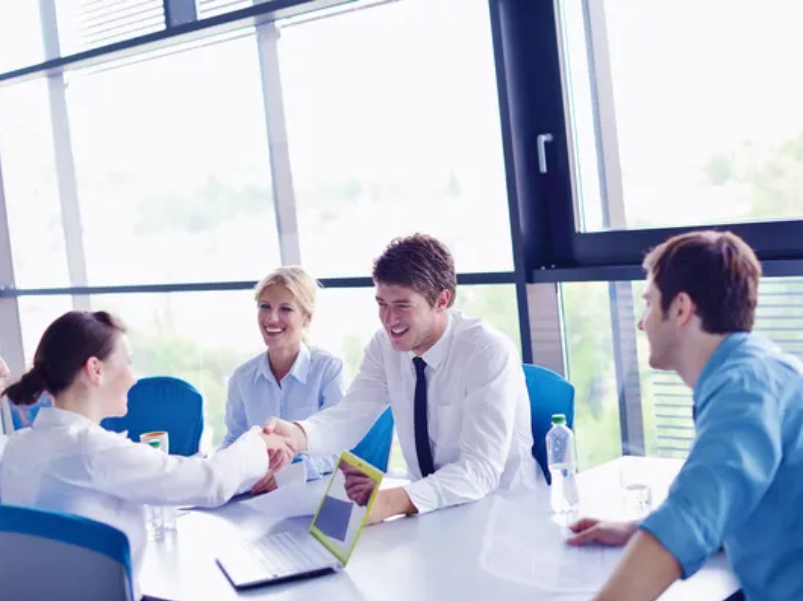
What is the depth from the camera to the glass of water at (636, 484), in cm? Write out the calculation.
Opposite edges: (631, 456), (639, 517)
Real size across the line of sight ≈ 15.6 cm
Size in the image = √((639 - 631)² + (517 - 456)²) = 62 px
Focal length ≈ 1020 px
Depth = focal length × real size / size in the image = 1020 × 15.6 / 62 = 256.6 cm
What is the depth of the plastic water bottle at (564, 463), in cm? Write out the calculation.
Opposite edges: (557, 413), (567, 513)
Real size across the line of sight ≈ 26.6 cm
Size in the image = √((567 - 557)² + (513 - 413)²) = 100 px
Depth = focal length × real size / size in the image = 1020 × 26.6 / 100 = 271.3 cm
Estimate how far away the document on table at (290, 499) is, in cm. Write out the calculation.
Opposite edges: (240, 503), (326, 484)
Real size across the line of sight ≈ 23.7 cm
Size in the image = √((326 - 240)² + (503 - 484)²) = 88 px
Depth = focal length × real size / size in the image = 1020 × 23.7 / 88 = 274.7 cm
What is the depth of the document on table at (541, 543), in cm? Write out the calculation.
Opposite edges: (484, 530), (614, 566)
Real size across the line of sight ≈ 30.0 cm
Size in the image = √((614 - 484)² + (566 - 530)²) = 135 px
Depth = focal length × real size / size in the image = 1020 × 30.0 / 135 = 226.7 cm
